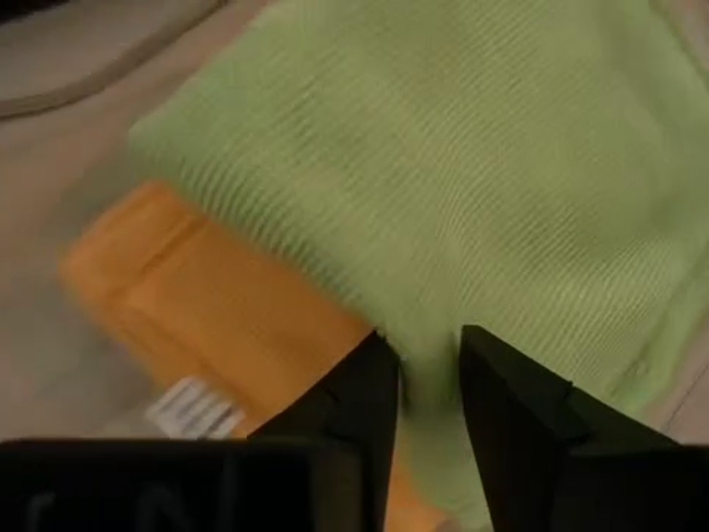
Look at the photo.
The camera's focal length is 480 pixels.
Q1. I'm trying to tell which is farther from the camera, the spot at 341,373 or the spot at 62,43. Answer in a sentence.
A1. It's the spot at 62,43.

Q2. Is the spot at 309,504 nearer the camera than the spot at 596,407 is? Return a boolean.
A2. True

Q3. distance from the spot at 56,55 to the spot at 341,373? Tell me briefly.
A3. 14.9cm or so.

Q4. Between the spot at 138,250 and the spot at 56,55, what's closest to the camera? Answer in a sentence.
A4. The spot at 138,250 is closest.

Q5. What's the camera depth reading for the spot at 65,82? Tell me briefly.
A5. Roughly 16.1cm.

